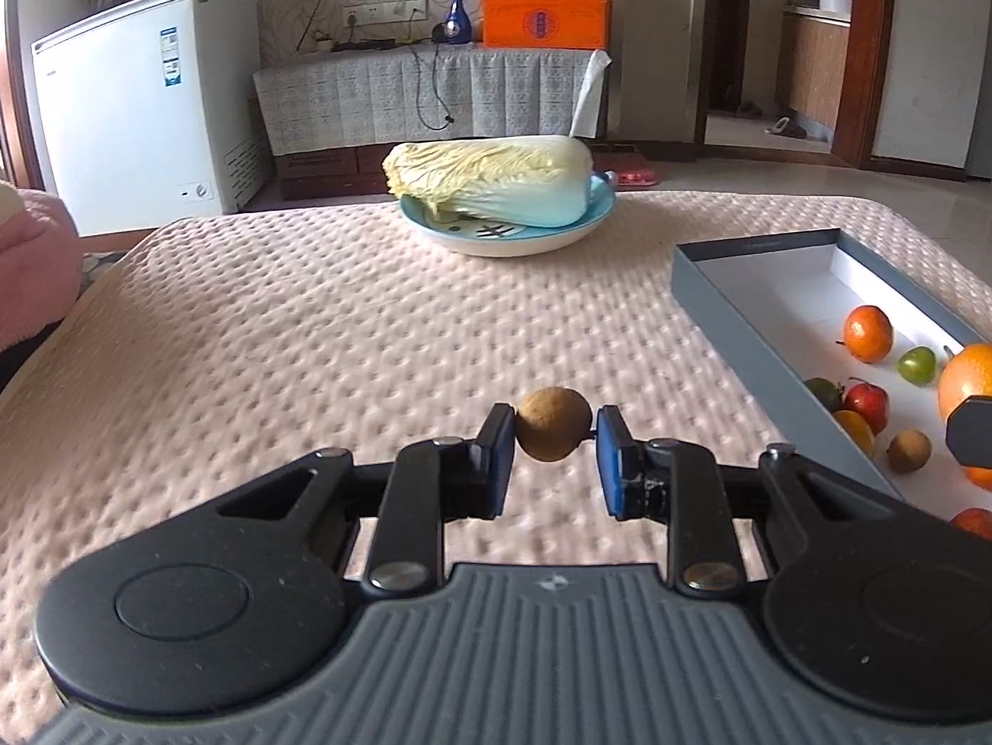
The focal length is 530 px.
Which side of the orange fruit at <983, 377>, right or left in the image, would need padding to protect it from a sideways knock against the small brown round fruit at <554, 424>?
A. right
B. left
B

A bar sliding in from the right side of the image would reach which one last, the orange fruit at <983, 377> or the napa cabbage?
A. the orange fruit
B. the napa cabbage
B

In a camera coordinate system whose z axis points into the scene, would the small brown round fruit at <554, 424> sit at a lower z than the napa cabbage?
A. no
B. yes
B

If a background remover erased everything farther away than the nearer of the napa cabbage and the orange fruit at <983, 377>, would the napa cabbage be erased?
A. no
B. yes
B

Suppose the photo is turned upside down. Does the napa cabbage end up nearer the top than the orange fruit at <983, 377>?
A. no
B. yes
A

